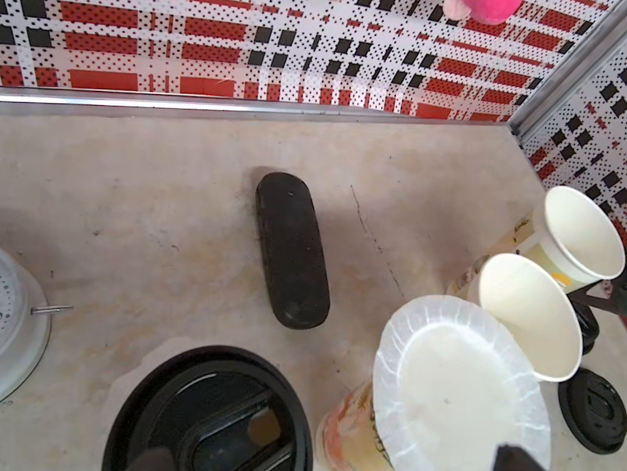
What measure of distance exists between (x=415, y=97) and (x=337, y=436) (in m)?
0.516

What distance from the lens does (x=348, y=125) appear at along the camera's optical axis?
22.96 inches

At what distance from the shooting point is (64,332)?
0.346m

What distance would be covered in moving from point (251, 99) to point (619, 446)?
588mm

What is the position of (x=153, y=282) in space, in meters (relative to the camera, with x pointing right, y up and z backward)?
(-0.142, -0.040, -0.388)

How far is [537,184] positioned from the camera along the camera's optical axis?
67.0 centimetres

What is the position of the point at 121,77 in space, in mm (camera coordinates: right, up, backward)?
(-221, 171, -497)

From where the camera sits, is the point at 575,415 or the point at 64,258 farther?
the point at 575,415

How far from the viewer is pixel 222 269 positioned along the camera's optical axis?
0.416 m

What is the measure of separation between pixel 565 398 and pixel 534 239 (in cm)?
22.5

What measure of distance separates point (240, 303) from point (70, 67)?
310 millimetres

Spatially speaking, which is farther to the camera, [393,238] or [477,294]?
[393,238]

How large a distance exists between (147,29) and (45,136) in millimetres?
148

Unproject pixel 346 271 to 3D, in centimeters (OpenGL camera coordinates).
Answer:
(3.8, -3.7, -46.5)

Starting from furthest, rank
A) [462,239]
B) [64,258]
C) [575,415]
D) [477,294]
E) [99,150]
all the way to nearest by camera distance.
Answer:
[462,239], [575,415], [99,150], [64,258], [477,294]

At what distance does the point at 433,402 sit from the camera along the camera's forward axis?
0.235m

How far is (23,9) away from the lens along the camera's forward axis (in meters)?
0.408

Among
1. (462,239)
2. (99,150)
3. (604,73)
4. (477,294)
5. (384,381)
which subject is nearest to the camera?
(384,381)

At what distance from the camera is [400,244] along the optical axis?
1.679 feet

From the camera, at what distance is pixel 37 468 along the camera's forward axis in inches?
11.83

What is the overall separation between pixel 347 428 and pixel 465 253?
12.61 inches

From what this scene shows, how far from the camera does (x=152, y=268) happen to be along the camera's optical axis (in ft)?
1.292

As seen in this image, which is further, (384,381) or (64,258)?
(64,258)
